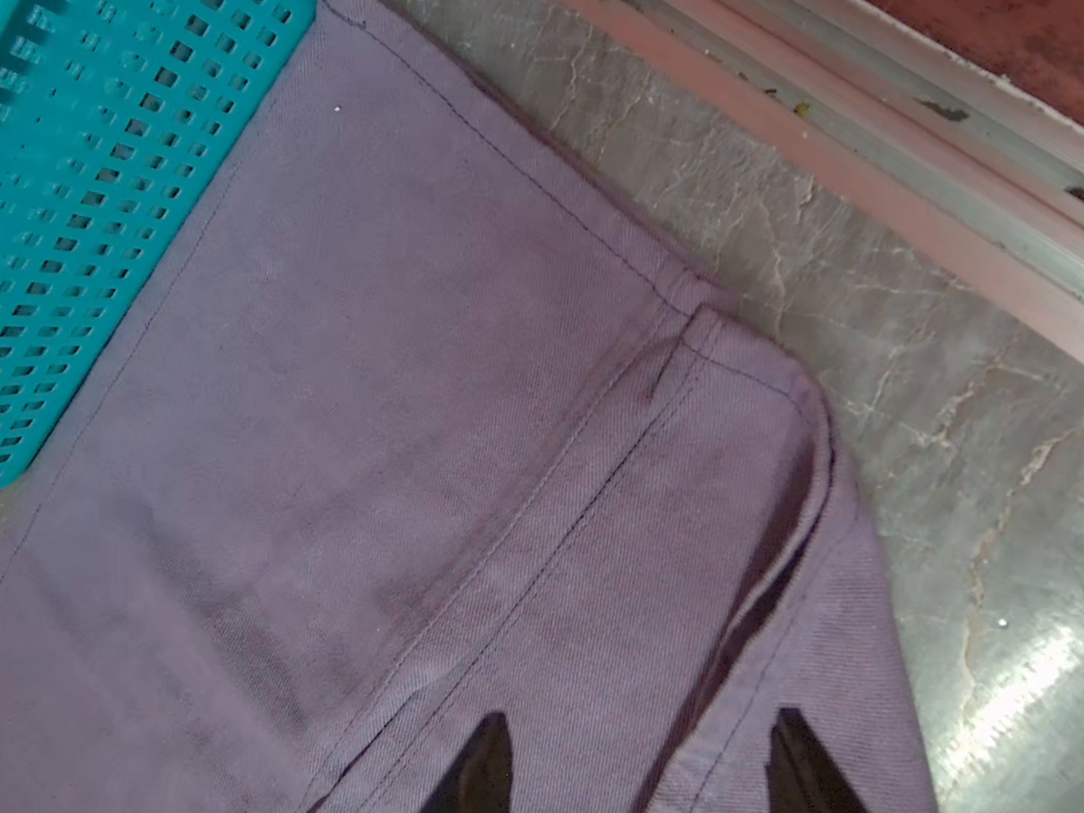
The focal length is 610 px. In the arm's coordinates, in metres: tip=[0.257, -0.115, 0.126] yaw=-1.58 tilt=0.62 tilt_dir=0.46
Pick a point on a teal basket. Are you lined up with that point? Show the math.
Teal basket: at (37, 46)
Going straight down, the gripper lands at: (731, 592)
Offset right in the picture ≈ -0.194 m
Offset up in the picture ≈ 0.161 m
Picture right, in the arm's axes = (cos(yaw), sin(yaw)) = (cos(-1.58), sin(-1.58)) = (-0.009, -1.000)
Picture up, in the arm's axes = (-sin(yaw), cos(yaw)) = (1.000, -0.009)
Move = offset right × picture right + offset up × picture up = -0.194 × (-0.009, -1.000) + 0.161 × (1.000, -0.009) = (0.163, 0.193) m
Target = tip + move = (0.257, -0.115) + (0.163, 0.193) = (0.420, 0.078) m
Distance to move = √(0.163² + 0.193²) = 0.253 m
Lined up (within 0.02 m)? 0.253 ≥ 0.02, so no
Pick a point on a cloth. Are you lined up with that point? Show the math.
Cloth: at (437, 473)
Going straight down, the gripper lands at: (731, 592)
Offset right in the picture ≈ -0.114 m
Offset up in the picture ≈ 0.037 m
Picture right, in the arm's axes = (cos(yaw), sin(yaw)) = (cos(-1.58), sin(-1.58)) = (-0.009, -1.000)
Picture up, in the arm's axes = (-sin(yaw), cos(yaw)) = (1.000, -0.009)
Move = offset right × picture right + offset up × picture up = -0.114 × (-0.009, -1.000) + 0.037 × (1.000, -0.009) = (0.038, 0.114) m
Target = tip + move = (0.257, -0.115) + (0.038, 0.114) = (0.295, -0.001) m
Distance to move = √(0.038² + 0.114²) = 0.120 m
Lined up (within 0.02 m)? 0.120 ≥ 0.02, so no
